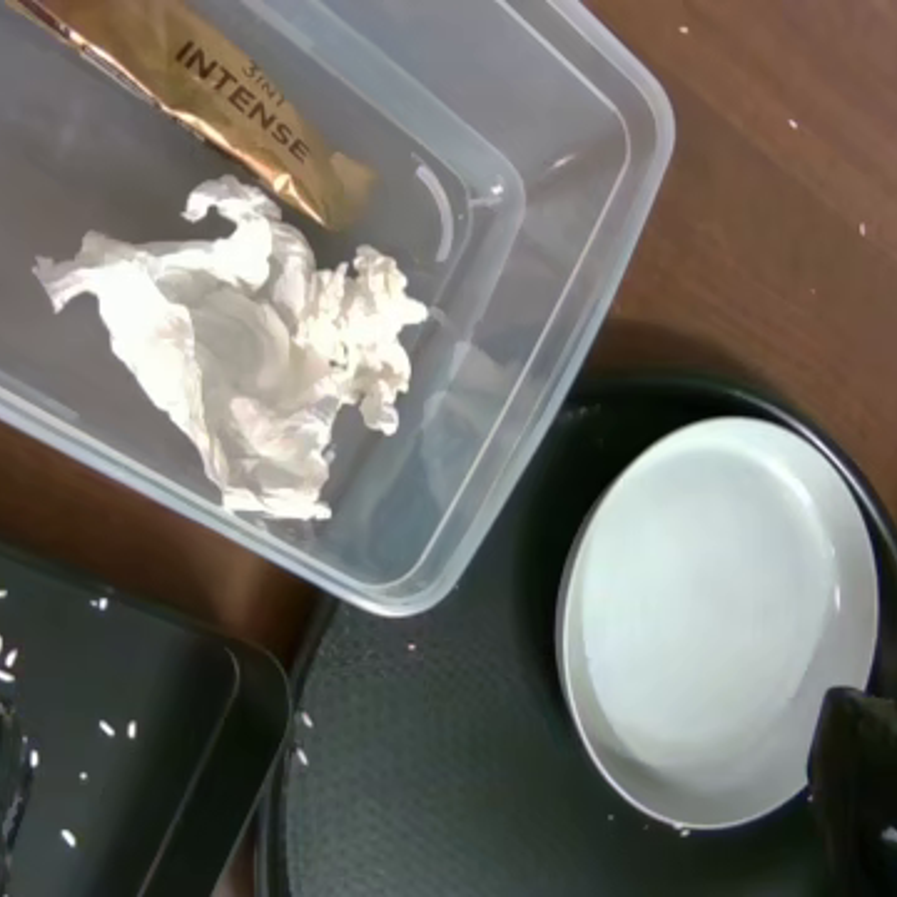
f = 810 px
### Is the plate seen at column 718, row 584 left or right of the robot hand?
right

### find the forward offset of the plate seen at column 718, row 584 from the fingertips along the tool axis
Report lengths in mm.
about 251 mm

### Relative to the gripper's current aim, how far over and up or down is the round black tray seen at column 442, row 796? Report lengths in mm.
right: 7 mm / down: 201 mm

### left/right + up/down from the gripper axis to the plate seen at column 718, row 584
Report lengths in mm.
right: 141 mm / down: 157 mm

